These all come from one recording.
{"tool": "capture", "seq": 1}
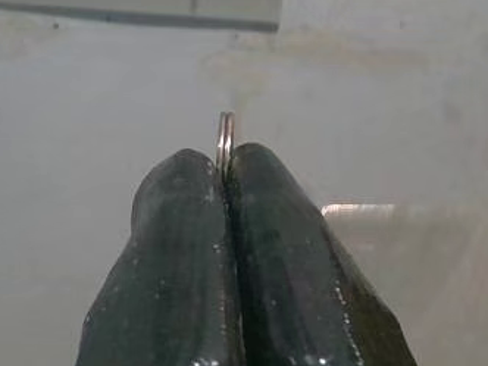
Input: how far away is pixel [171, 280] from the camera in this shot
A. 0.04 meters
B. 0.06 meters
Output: B
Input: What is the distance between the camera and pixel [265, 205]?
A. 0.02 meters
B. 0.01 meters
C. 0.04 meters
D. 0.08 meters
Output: D
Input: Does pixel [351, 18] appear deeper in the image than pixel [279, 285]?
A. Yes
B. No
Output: A
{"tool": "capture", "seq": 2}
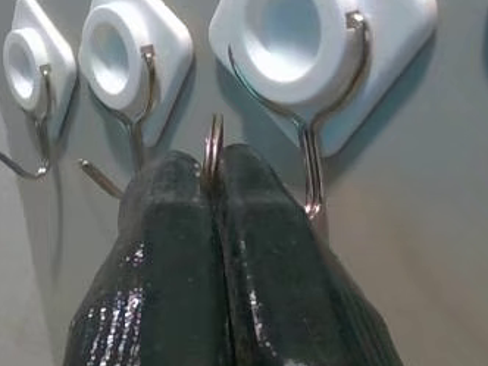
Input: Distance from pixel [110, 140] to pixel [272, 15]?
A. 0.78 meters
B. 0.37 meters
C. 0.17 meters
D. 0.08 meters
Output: D
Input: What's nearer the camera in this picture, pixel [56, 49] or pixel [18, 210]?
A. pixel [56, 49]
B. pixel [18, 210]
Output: A
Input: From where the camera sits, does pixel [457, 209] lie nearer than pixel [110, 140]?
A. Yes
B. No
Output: A
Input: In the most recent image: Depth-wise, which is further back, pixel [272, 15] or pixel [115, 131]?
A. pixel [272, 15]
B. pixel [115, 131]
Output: B
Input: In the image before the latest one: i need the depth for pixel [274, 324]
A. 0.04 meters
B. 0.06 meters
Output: B
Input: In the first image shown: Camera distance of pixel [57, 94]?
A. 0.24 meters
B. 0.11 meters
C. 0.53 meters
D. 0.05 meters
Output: C
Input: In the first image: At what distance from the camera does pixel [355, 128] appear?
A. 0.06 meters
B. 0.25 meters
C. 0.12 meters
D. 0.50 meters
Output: D
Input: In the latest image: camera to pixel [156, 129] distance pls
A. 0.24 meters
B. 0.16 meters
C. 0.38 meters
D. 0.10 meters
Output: B
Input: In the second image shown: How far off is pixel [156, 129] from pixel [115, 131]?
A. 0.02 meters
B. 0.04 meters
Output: A
